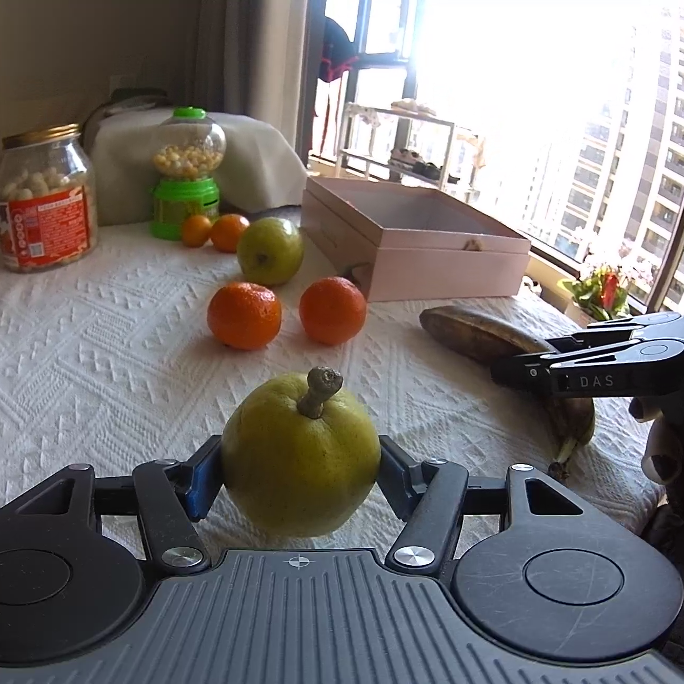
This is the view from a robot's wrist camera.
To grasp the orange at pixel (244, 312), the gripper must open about 1.9 inches.
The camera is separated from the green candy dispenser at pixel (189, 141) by 14.8 inches.
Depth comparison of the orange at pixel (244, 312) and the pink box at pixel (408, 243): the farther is the pink box.
